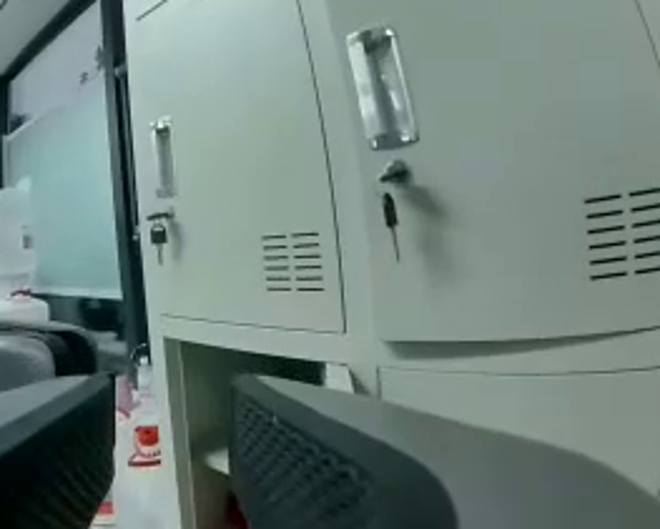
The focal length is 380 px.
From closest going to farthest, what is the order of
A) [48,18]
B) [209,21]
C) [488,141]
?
[488,141], [209,21], [48,18]

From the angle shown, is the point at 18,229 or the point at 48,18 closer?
the point at 18,229

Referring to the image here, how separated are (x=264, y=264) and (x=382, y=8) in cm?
27.8

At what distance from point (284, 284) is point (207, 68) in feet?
0.899

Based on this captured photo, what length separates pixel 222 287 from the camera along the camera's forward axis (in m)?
0.430

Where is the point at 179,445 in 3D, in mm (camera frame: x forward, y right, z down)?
(505, -195, 268)

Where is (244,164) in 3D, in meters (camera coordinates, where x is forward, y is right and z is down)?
(0.399, -0.089, -0.109)

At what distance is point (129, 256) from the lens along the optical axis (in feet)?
4.949

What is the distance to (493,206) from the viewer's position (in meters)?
0.310

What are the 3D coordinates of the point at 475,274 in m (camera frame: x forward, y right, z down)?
(0.319, 0.115, 0.009)

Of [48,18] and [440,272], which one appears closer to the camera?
[440,272]

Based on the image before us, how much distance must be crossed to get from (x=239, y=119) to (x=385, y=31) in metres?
0.179

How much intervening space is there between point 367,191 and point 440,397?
0.188 meters

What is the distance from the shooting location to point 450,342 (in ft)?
1.117

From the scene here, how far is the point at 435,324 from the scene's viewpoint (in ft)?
1.112

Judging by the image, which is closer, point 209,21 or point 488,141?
point 488,141

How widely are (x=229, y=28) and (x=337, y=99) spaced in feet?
0.560

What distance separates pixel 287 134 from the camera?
0.375 m

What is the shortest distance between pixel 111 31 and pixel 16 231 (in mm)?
1111

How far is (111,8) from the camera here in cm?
138.0

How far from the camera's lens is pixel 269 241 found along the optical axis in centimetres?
39.9

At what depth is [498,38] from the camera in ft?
0.950

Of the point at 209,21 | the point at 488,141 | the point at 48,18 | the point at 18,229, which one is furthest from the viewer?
the point at 48,18
